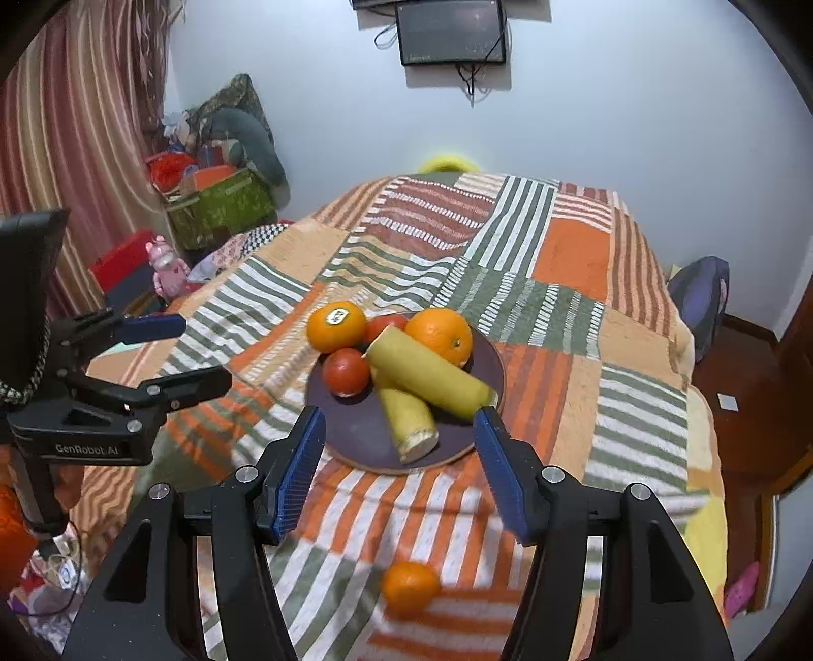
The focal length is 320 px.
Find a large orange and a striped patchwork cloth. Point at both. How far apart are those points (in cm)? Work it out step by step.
Large orange: pixel (438, 329), depth ~ 27.7 cm
Striped patchwork cloth: pixel (549, 267), depth ~ 41.1 cm
Offset across the image ~ 20.7 cm
Depth offset = 41.1 - 27.7 = 13.4 cm
Total distance = sqrt(offset across the image**2 + depth offset**2) = sqrt(20.7**2 + 13.4**2) = 24.7 cm
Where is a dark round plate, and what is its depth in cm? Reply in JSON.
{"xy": [360, 439], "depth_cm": 26.6}
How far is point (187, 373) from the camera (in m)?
0.134
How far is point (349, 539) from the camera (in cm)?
19.8
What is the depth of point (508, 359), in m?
0.318
